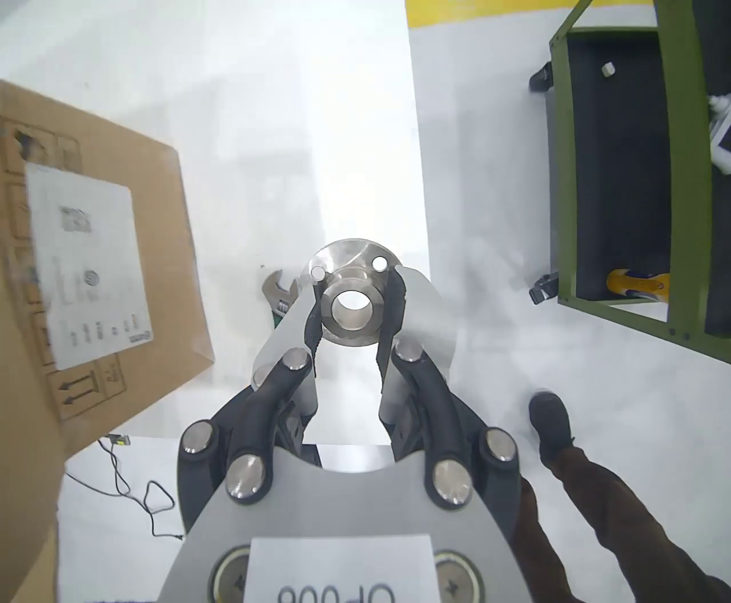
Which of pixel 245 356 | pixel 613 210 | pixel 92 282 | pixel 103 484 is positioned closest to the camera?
pixel 92 282

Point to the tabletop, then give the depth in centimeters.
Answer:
(320, 143), 25.1 centimeters

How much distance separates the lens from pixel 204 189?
277mm

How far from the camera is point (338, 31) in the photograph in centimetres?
23.4

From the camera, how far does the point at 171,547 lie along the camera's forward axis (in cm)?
111.9

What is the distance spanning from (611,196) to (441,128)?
1.624 feet

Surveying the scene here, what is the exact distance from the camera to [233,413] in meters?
0.077

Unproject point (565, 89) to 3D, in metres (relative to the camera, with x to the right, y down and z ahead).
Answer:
(0.507, -0.494, 0.600)

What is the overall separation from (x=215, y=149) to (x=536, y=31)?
3.507 ft

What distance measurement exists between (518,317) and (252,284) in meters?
0.830

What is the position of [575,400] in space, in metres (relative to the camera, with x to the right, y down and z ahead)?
(0.705, 0.336, 0.832)

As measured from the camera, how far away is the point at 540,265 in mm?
810

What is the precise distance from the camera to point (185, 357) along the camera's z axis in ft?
0.876

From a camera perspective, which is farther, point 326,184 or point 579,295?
point 579,295

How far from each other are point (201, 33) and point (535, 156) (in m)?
0.888

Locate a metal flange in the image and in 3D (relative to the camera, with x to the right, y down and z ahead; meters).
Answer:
[341, 253], at (-0.007, -0.019, 0.129)

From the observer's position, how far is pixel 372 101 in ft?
0.783

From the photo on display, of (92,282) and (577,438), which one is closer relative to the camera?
(92,282)

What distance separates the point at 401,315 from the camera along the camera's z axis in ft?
0.333
